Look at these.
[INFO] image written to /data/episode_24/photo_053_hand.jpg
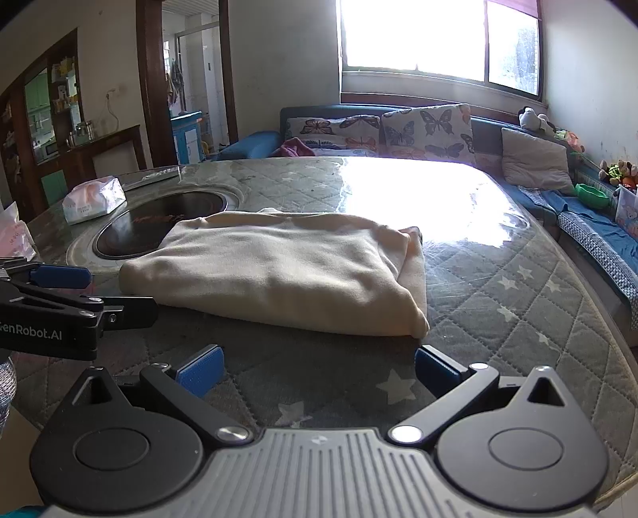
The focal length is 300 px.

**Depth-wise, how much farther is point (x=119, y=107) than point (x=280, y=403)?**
around 168.1 centimeters

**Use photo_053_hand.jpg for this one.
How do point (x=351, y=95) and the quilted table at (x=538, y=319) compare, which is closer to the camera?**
the quilted table at (x=538, y=319)

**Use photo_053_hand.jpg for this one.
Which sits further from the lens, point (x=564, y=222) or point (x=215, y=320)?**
point (x=564, y=222)

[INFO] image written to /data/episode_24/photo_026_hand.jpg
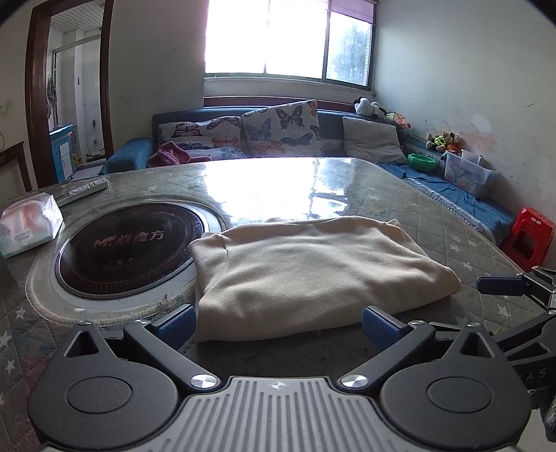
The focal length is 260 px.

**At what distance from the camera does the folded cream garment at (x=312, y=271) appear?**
around 24.9 centimeters

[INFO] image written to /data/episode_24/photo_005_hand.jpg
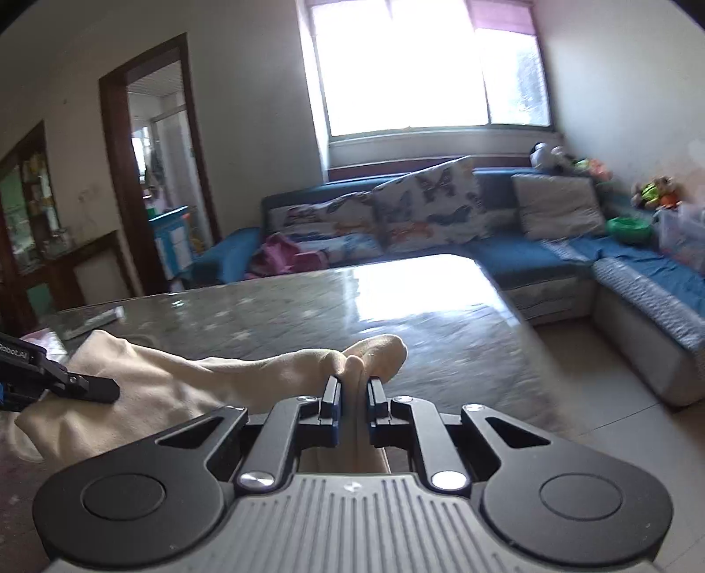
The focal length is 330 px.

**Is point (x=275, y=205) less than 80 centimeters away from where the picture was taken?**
no

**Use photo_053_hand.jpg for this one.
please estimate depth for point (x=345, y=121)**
around 167.4 centimeters

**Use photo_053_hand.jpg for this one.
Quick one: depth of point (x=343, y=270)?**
around 23.9 centimeters

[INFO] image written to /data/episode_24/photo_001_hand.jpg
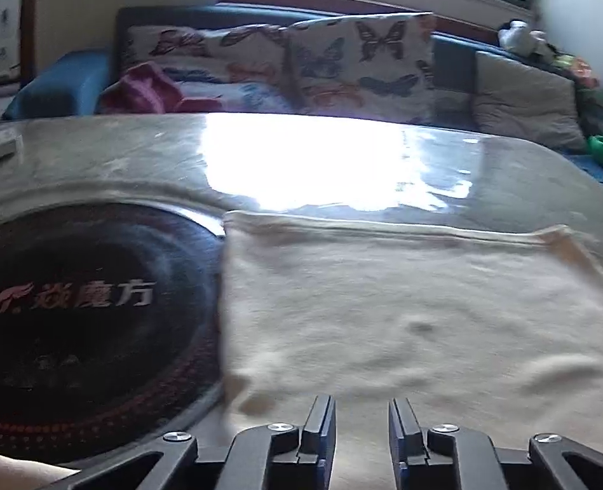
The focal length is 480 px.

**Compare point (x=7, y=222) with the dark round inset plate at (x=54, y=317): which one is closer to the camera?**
the dark round inset plate at (x=54, y=317)

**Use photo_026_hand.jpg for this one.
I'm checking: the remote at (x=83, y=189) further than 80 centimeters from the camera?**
no

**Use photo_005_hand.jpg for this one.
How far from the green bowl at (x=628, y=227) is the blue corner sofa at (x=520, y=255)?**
around 71.8 centimeters

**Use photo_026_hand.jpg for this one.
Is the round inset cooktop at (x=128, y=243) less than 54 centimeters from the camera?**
yes

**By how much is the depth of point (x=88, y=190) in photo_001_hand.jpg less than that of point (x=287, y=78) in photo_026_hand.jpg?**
204.1 centimeters

